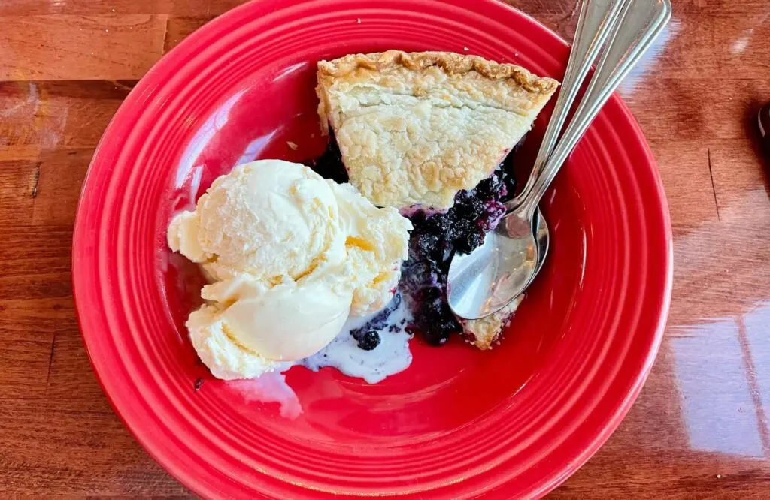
Q1. will need to grip the scoop of vanilla ice cream at (285, 263), how wide is it
a. 1.5 in
b. 3.3 in
A1. b. 3.3 in

Q2. How broad is the slice of blueberry pie at (430, 158)?
a. 1.9 in
b. 0.9 in
c. 3.8 in
d. 8.0 in
A2. c. 3.8 in

Q3. Range to the slice of blueberry pie at (430, 158)?
a. 11.3 in
b. 3.3 in
c. 6.1 in
d. 20.8 in
A3. a. 11.3 in

Q4. what is distance of the scoop of vanilla ice cream at (285, 263) to the camera
a. 19.3 in
b. 67.6 in
c. 10.3 in
d. 36.1 in
A4. c. 10.3 in

